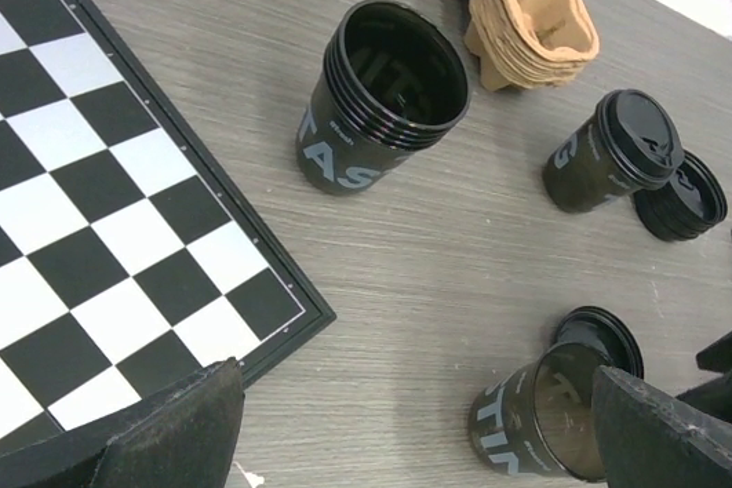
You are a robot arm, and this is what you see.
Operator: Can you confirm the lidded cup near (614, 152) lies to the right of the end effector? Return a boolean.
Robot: true
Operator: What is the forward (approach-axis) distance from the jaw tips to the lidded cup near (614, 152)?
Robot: Something like 31.6 cm.
